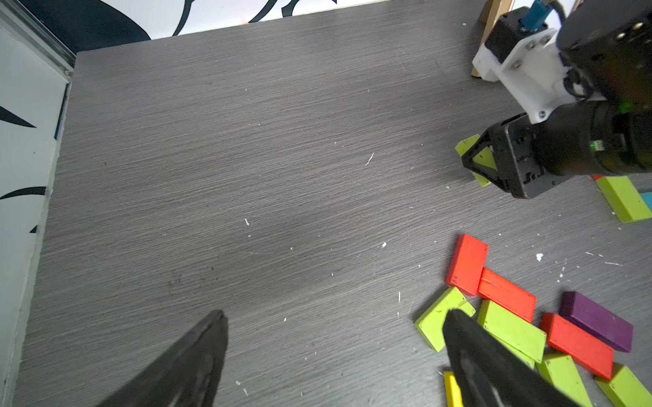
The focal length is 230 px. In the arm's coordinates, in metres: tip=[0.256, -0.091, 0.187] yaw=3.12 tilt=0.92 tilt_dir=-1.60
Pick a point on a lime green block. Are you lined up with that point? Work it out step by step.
Lime green block: at (429, 324)
Where the gripper would land if lowered vertically: (331, 317)
Gap right in the image ~ 0.101 m
Gap up in the image ~ -0.007 m
Image right, in the arm's axes = (cos(yaw), sin(yaw)) = (cos(3.12), sin(3.12)) = (-1.000, 0.022)
Image up, in the arm's axes = (-sin(yaw), cos(yaw)) = (-0.022, -1.000)
Move = gap right * image right + gap up * image up = 0.101 * (-1.000, 0.022) + (-0.007) * (-0.022, -1.000) = (-0.101, 0.009) m
Goal = tip + move = (0.256, -0.091) + (-0.101, 0.009) = (0.155, -0.082) m
Distance to move = sqrt((-0.101)**2 + 0.009**2) = 0.101 m
Lined up (within 0.02 m)? 0.101 >= 0.02, so no
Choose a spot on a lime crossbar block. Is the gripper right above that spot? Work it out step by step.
Lime crossbar block: at (503, 324)
Where the gripper would land if lowered vertically: (331, 317)
Gap right in the image ~ 0.180 m
Gap up in the image ~ -0.007 m
Image right, in the arm's axes = (cos(yaw), sin(yaw)) = (cos(3.12), sin(3.12)) = (-1.000, 0.022)
Image up, in the arm's axes = (-sin(yaw), cos(yaw)) = (-0.022, -1.000)
Move = gap right * image right + gap up * image up = 0.180 * (-1.000, 0.022) + (-0.007) * (-0.022, -1.000) = (-0.180, 0.011) m
Goal = tip + move = (0.256, -0.091) + (-0.180, 0.011) = (0.076, -0.080) m
Distance to move = sqrt((-0.180)**2 + 0.011**2) = 0.180 m
Lined up (within 0.02 m)? 0.180 >= 0.02, so no
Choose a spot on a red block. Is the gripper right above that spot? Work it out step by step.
Red block: at (569, 340)
Where the gripper would land if lowered vertically: (331, 317)
Gap right in the image ~ 0.247 m
Gap up in the image ~ -0.021 m
Image right, in the arm's axes = (cos(yaw), sin(yaw)) = (cos(3.12), sin(3.12)) = (-1.000, 0.022)
Image up, in the arm's axes = (-sin(yaw), cos(yaw)) = (-0.022, -1.000)
Move = gap right * image right + gap up * image up = 0.247 * (-1.000, 0.022) + (-0.021) * (-0.022, -1.000) = (-0.247, 0.026) m
Goal = tip + move = (0.256, -0.091) + (-0.247, 0.026) = (0.009, -0.065) m
Distance to move = sqrt((-0.247)**2 + 0.026**2) = 0.248 m
Lined up (within 0.02 m)? 0.248 >= 0.02, so no
